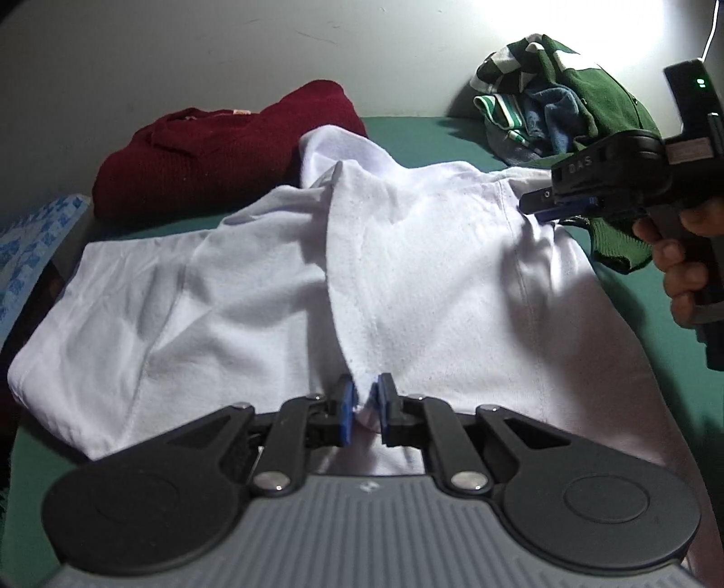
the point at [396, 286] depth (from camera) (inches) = 8
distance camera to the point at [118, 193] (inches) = 9
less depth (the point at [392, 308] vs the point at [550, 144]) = point at [392, 308]
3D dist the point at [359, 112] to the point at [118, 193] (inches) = 14
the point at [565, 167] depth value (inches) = 7
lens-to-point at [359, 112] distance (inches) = 18
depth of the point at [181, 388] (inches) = 6
